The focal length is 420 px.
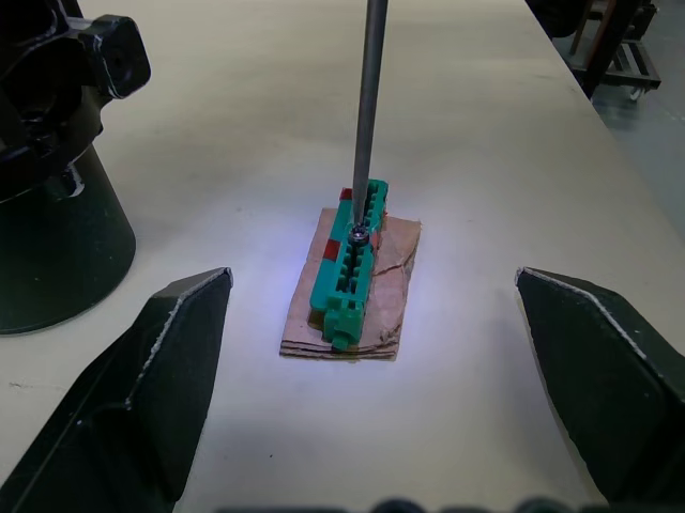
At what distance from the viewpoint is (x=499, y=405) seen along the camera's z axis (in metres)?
0.09

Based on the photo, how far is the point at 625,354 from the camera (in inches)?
2.52

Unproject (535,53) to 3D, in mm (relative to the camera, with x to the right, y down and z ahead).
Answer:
(106, -110, 229)

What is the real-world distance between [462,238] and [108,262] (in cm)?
9.7

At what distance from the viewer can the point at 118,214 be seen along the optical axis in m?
0.11

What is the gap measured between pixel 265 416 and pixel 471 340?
0.05 m

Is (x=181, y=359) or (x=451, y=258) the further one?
(x=451, y=258)

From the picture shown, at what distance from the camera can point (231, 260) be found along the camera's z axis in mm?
119

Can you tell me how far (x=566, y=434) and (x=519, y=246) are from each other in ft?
0.18

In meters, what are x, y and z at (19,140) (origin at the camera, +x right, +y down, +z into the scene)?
(-0.052, -0.018, 0.067)

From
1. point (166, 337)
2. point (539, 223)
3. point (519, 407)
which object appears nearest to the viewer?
point (166, 337)

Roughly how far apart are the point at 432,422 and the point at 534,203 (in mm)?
84

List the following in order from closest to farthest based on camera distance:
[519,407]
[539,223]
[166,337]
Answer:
[166,337]
[519,407]
[539,223]

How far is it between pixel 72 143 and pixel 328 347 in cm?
6.7

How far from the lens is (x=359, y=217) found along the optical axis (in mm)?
108

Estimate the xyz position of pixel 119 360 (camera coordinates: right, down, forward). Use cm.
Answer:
(-3.3, 1.6, 6.2)

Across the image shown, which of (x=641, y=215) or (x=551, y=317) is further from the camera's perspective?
(x=641, y=215)

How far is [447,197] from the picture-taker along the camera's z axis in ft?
0.46

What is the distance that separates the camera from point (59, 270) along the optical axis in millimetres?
94

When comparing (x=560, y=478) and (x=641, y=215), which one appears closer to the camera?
(x=560, y=478)

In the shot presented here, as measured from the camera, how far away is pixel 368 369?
97 mm

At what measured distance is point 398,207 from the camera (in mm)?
136
